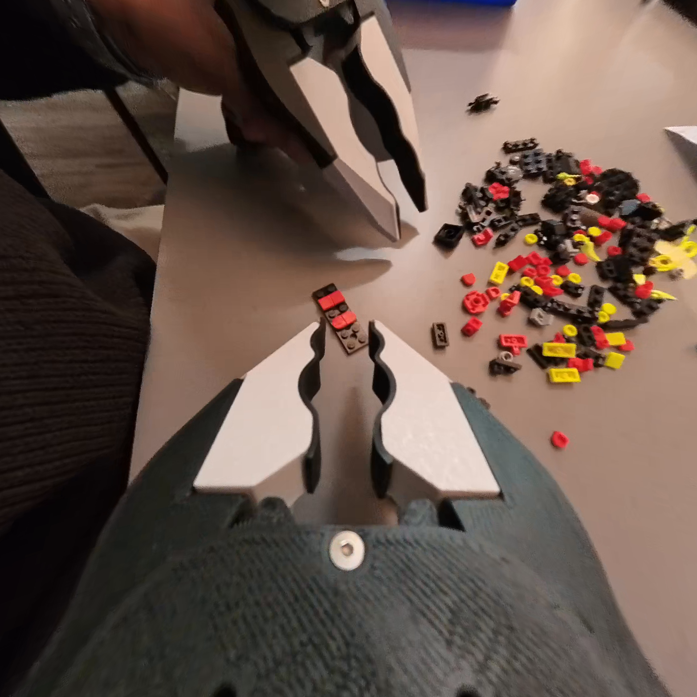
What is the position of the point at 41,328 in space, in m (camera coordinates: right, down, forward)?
(-0.134, -0.009, 0.127)

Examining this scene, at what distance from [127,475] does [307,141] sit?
0.205 m

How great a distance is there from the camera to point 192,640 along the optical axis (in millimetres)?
41

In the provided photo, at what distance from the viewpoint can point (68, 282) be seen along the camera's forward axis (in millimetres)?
142

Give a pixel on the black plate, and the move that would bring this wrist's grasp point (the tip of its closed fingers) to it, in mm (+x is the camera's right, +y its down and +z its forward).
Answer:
(339,316), offset (-6, -6, 32)

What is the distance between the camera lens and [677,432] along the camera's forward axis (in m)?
0.175

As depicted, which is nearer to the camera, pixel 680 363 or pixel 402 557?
pixel 402 557

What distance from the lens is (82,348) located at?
14.2 cm

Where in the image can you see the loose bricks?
[566, 264]

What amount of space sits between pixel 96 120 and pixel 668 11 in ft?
5.627

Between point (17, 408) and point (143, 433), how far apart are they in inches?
2.16

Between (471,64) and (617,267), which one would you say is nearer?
(617,267)

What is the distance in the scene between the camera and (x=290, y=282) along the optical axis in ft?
0.649

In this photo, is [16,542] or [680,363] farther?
[680,363]

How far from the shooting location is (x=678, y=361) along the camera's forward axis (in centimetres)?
19.0

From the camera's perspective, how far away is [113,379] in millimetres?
156

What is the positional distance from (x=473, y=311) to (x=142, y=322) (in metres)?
0.209

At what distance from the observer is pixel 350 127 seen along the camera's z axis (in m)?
0.154

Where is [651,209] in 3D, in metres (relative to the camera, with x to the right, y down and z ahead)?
(0.218, -0.100, 0.211)
